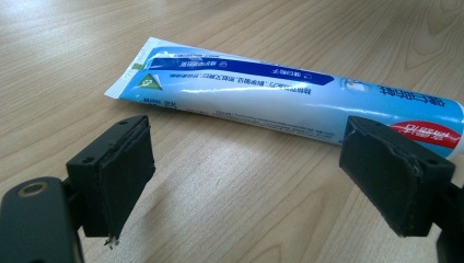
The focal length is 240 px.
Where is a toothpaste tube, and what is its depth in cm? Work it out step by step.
Location: (299, 101)
Endpoints: (282, 130), (295, 68)
Size in pixels = √((295 − 282)² + (130 − 68)²) = 63 px
Real size ≈ 3.5 cm
Distance from the camera = focal length × real size ÷ size in pixels = 240 × 3.5 ÷ 63 = 13.3 cm
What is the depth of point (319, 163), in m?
0.137
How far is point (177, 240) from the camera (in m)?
0.108
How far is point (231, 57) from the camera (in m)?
0.140
